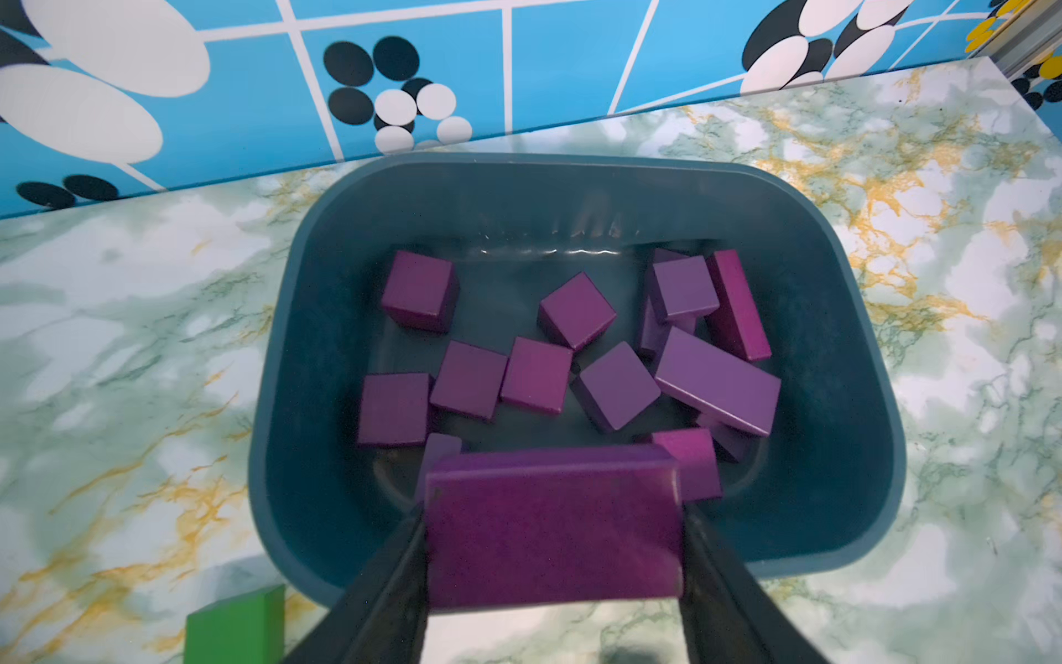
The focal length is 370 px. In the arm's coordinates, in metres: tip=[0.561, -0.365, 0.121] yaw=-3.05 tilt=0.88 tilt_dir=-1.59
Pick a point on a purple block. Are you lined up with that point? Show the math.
Purple block: pixel (551, 527)
Where the gripper would land if lowered vertically: (549, 521)
Gap right in the picture ≈ -0.001 m
Gap up in the picture ≈ 0.000 m
Picture right, in the arm's axes = (cos(yaw), sin(yaw)) = (cos(-3.05), sin(-3.05)) = (-0.996, -0.091)
Picture up, in the arm's axes = (-sin(yaw), cos(yaw)) = (0.091, -0.996)
Move = gap right × picture right + gap up × picture up = -0.001 × (-0.996, -0.091) + 0.000 × (0.091, -0.996) = (0.001, 0.000) m
Goal = tip + move = (0.561, -0.365) + (0.001, 0.000) = (0.562, -0.365) m
Length of the move = √(0.001² + 0.000²) = 0.001 m
Lined up (within 0.02 m)? 0.001 < 0.02, so yes
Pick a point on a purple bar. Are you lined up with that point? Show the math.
Purple bar: pixel (717, 383)
Where the gripper would land if lowered vertically: (549, 521)
Gap right in the picture ≈ 0.090 m
Gap up in the picture ≈ 0.050 m
Picture right, in the arm's axes = (cos(yaw), sin(yaw)) = (cos(-3.05), sin(-3.05)) = (-0.996, -0.091)
Picture up, in the arm's axes = (-sin(yaw), cos(yaw)) = (0.091, -0.996)
Move = gap right × picture right + gap up × picture up = 0.090 × (-0.996, -0.091) + 0.050 × (0.091, -0.996) = (-0.085, -0.058) m
Goal = tip + move = (0.561, -0.365) + (-0.085, -0.058) = (0.476, -0.423) m
Length of the move = √((-0.085)² + (-0.058)²) = 0.103 m
Lined up (within 0.02 m)? 0.103 ≥ 0.02, so no
